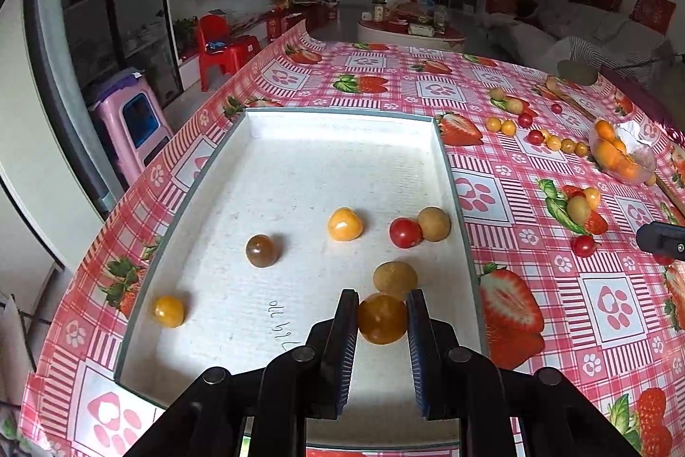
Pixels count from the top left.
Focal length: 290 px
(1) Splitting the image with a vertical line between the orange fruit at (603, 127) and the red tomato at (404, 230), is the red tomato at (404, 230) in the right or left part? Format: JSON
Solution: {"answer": "left"}
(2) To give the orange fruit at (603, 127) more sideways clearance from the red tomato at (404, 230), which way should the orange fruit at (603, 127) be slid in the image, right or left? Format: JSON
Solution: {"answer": "right"}
